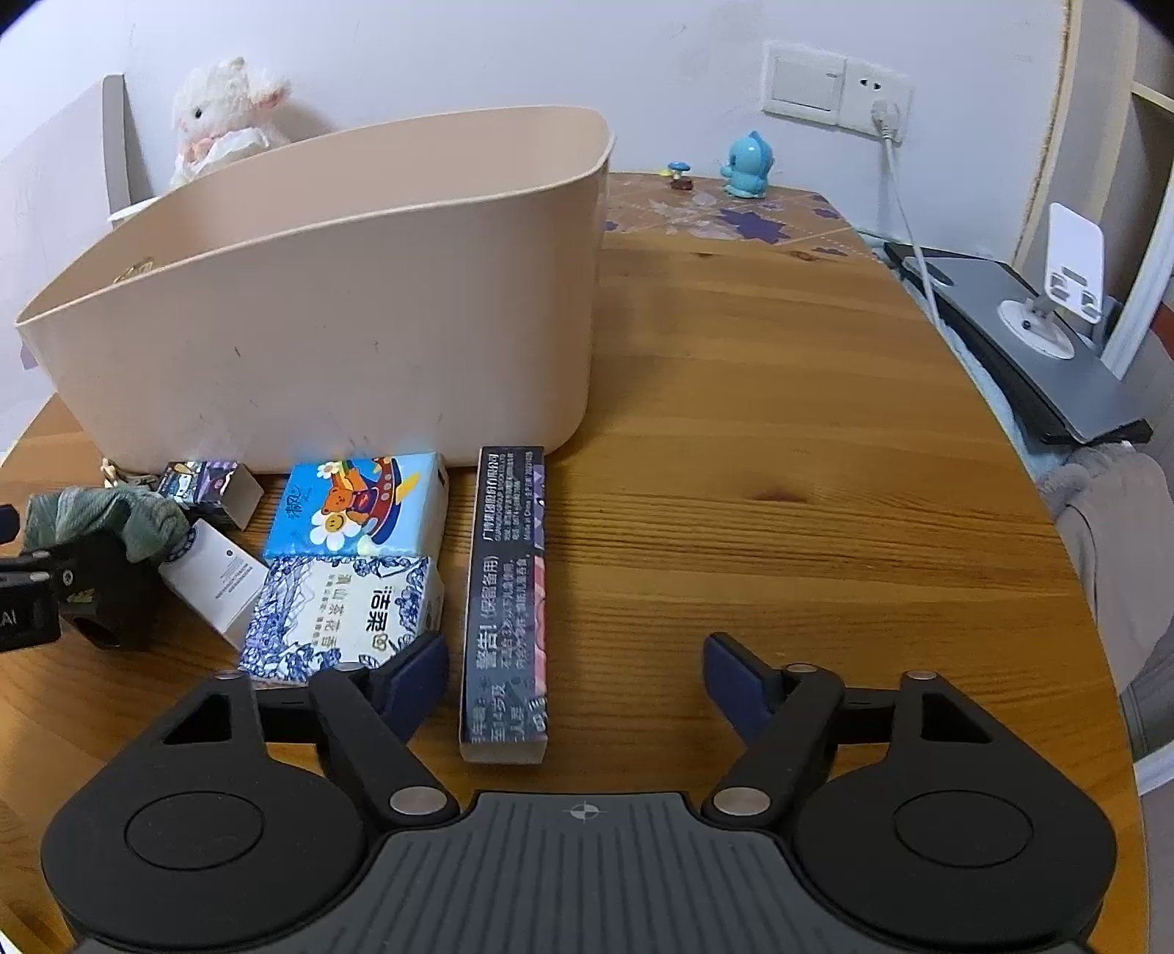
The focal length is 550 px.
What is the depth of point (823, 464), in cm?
22.8
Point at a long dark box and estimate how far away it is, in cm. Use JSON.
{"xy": [505, 579], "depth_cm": 16.7}
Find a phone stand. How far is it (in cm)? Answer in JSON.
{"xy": [1032, 338], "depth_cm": 38.3}
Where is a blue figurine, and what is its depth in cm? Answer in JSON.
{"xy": [748, 165], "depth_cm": 43.9}
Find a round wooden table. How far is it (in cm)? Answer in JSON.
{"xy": [807, 455], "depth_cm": 23.3}
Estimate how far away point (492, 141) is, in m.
0.270
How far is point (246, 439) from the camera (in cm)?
19.6
